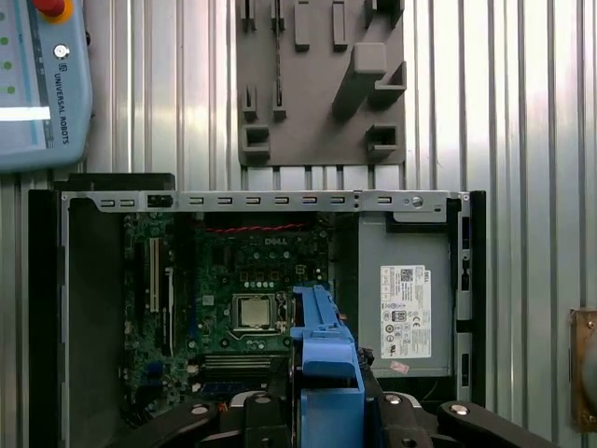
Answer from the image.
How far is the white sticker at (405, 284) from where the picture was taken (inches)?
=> 12.1 in
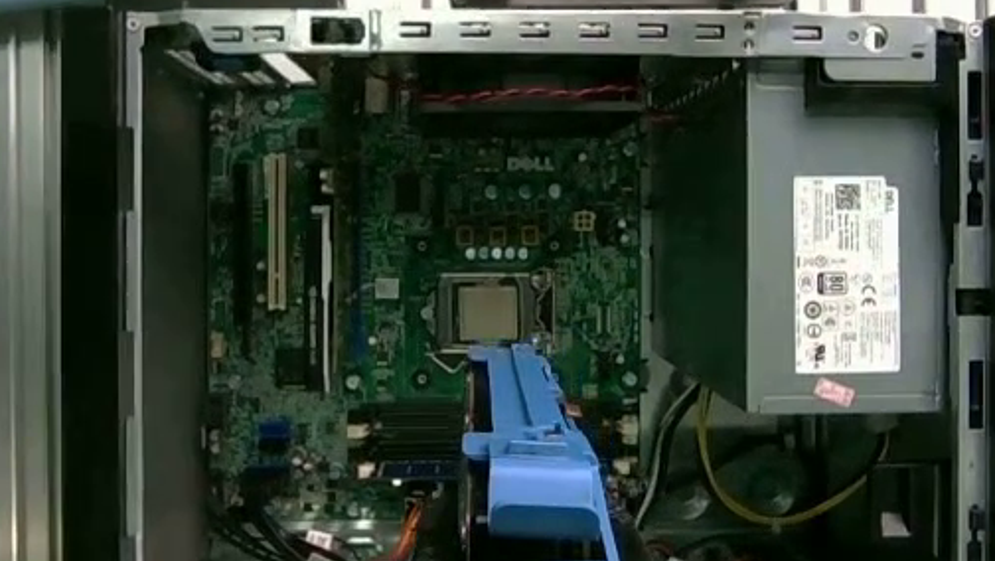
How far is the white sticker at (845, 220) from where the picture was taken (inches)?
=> 12.1 in
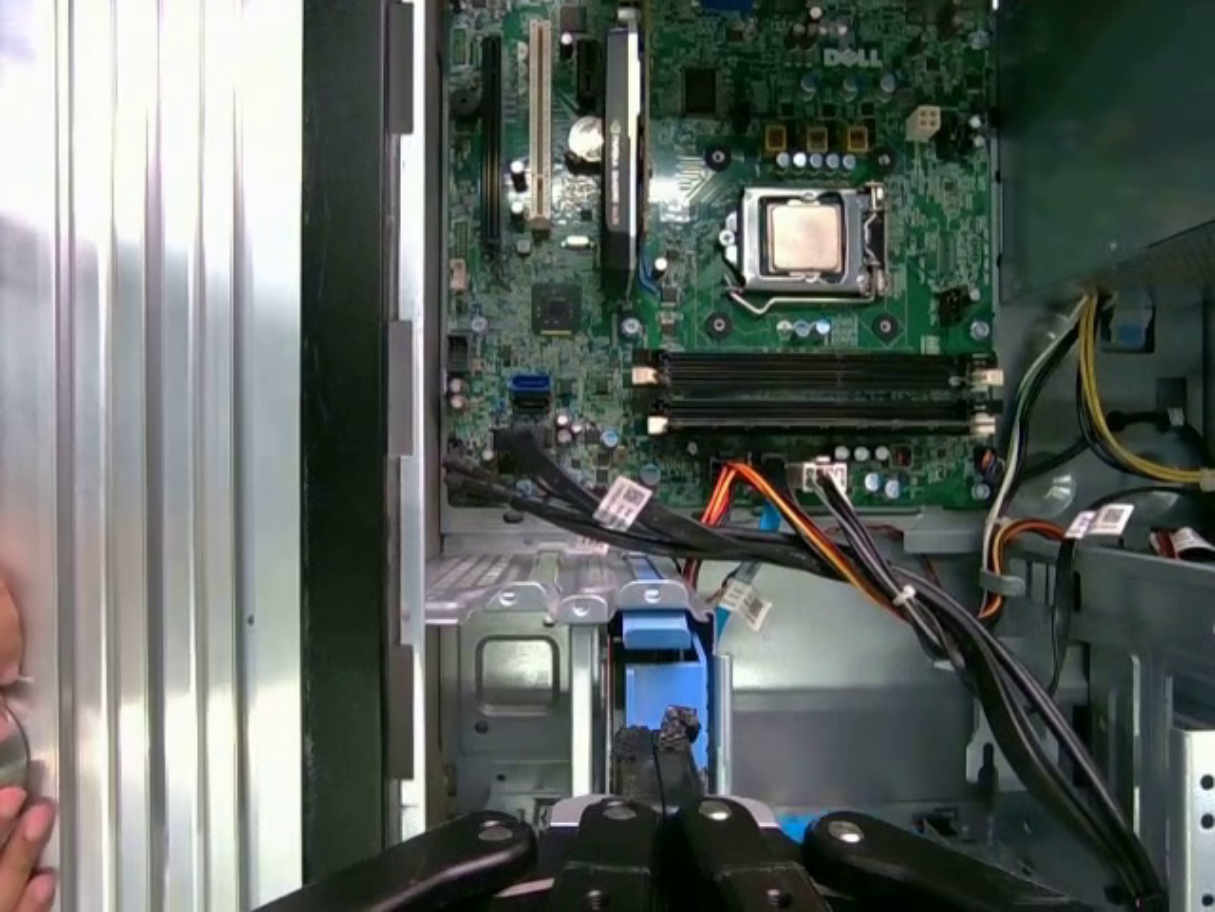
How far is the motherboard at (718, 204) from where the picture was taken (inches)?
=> 13.1 in
